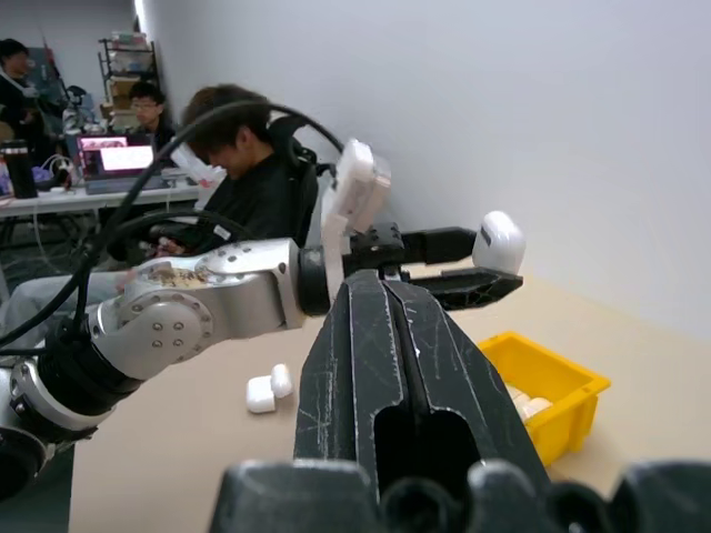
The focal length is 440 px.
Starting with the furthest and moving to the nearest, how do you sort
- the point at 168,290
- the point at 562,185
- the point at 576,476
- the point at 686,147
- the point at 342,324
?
the point at 562,185 > the point at 686,147 > the point at 576,476 > the point at 168,290 > the point at 342,324

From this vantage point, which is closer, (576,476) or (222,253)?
(222,253)

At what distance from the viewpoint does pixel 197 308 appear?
0.260 m

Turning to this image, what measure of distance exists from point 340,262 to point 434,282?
0.057 meters

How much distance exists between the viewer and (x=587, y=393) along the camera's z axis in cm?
36.4

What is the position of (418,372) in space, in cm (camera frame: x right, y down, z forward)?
(1.0, 1.5, 6.3)

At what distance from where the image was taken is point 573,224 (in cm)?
70.8

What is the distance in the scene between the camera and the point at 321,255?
0.916 feet

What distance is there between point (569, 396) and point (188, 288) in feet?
1.023

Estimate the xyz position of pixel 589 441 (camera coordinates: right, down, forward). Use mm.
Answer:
(220, 162, 401)

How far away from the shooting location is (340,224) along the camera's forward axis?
0.258 metres

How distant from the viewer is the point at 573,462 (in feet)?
1.241

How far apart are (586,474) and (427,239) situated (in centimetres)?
25.2

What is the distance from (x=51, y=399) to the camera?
0.269 m

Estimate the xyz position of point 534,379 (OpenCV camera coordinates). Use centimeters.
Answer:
(18.2, 11.3, 43.2)

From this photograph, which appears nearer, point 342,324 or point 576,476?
point 342,324

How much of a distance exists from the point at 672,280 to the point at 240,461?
0.589 metres

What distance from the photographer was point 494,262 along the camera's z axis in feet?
0.871

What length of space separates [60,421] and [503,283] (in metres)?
0.289

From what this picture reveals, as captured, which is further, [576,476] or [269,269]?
[576,476]

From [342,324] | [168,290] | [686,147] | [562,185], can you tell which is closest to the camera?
[342,324]

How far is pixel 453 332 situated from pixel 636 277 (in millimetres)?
685

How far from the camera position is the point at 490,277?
0.854ft
